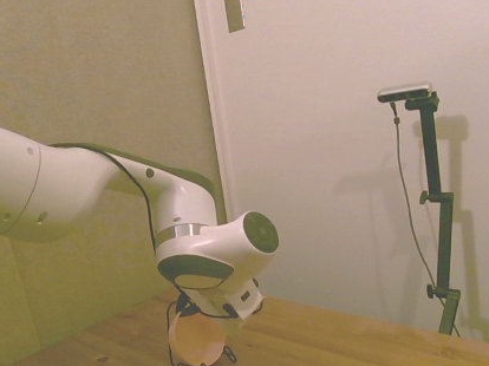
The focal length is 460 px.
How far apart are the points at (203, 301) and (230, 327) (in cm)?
6.7
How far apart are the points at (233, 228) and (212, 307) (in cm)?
22.2
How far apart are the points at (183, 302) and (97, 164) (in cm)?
40.3
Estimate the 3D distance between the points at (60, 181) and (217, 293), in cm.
34.4
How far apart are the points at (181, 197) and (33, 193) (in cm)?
23.8
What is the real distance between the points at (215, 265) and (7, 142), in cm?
30.7
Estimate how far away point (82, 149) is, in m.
0.556
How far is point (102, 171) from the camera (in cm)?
55.3
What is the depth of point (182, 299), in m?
0.882
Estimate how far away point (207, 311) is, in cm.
83.9
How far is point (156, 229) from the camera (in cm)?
68.4
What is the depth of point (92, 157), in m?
0.553
